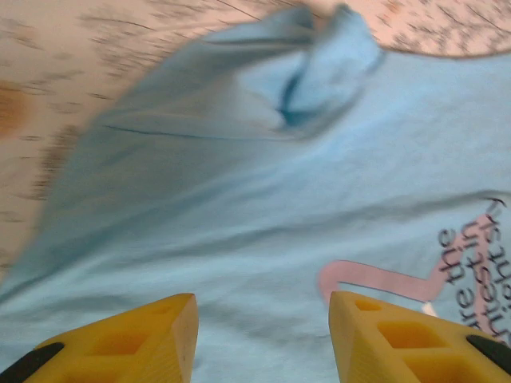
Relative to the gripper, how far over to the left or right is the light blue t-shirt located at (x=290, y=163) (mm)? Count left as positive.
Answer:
-17
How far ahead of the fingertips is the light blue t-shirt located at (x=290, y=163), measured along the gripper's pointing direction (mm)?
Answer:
102
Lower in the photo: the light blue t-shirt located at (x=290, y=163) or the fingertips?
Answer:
the fingertips
